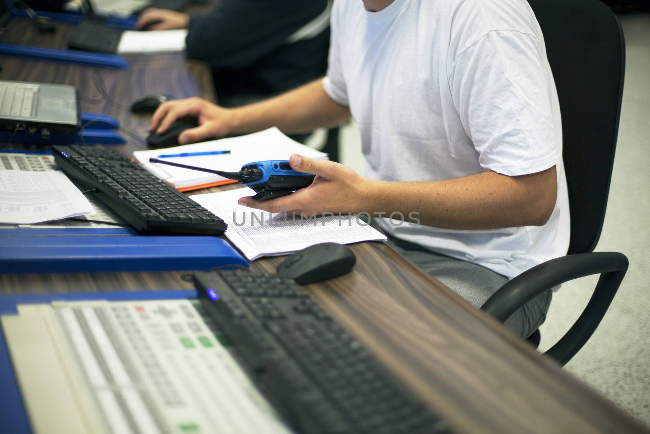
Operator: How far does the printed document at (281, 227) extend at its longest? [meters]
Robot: approximately 0.29 metres
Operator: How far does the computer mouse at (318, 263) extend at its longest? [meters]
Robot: approximately 0.10 metres
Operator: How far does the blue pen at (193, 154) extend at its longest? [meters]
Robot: approximately 0.13 metres
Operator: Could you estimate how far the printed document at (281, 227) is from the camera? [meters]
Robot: approximately 1.28 metres
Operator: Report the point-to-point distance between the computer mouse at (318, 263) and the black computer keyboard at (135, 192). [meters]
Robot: approximately 0.35 metres
